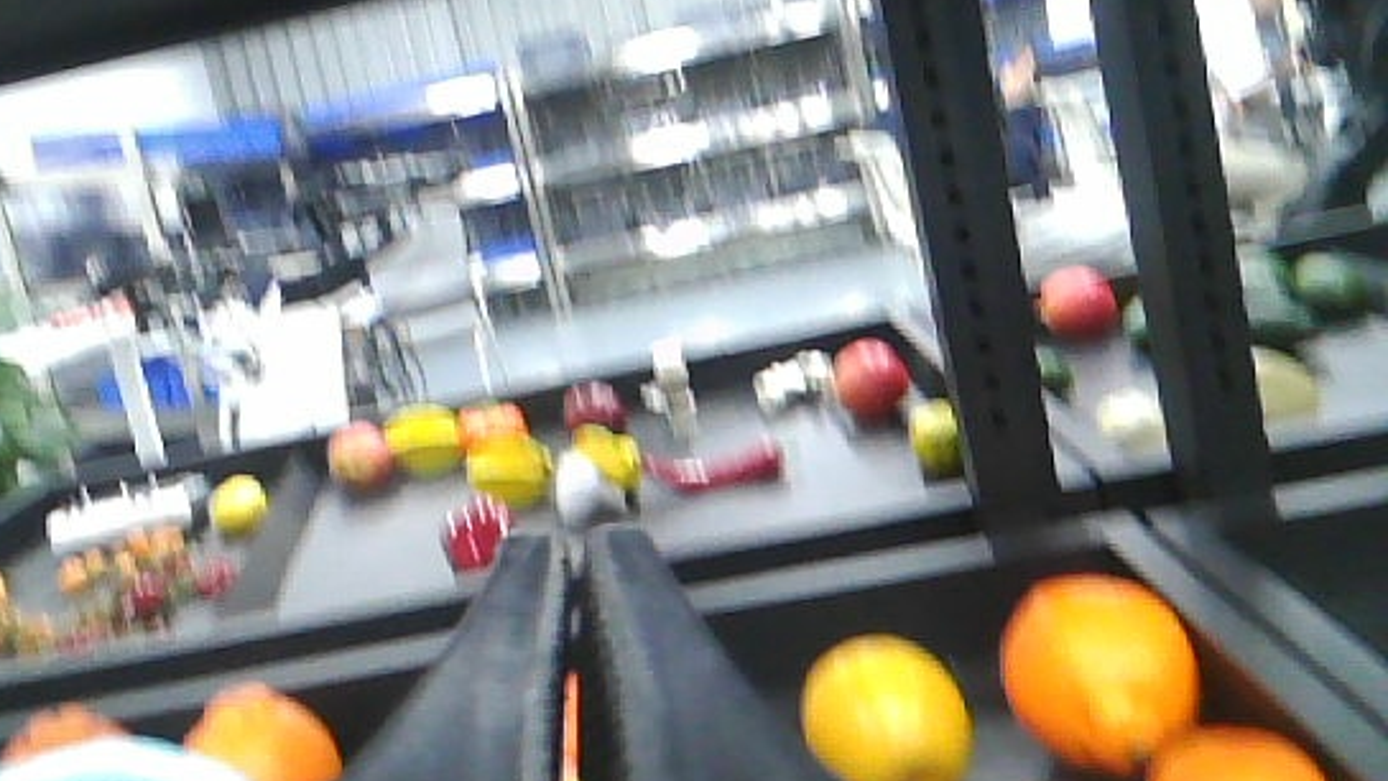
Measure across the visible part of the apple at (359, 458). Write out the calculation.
Actual span ≈ 8.6 cm
Edges: (348, 424), (369, 489)
Span in the image = √((369 − 348)² + (489 − 424)²) = 68 px
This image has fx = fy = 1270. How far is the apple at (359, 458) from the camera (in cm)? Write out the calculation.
Depth = focal length × actual span ÷ span in the image = 1270 × 8.6 ÷ 68 = 160.6 cm
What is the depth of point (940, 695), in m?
0.659
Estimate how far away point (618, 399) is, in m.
1.582
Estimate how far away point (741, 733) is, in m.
0.083
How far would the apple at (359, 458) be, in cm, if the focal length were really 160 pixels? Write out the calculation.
Depth = focal length × actual span ÷ span in the image = 160 × 8.6 ÷ 68 = 20.2 cm
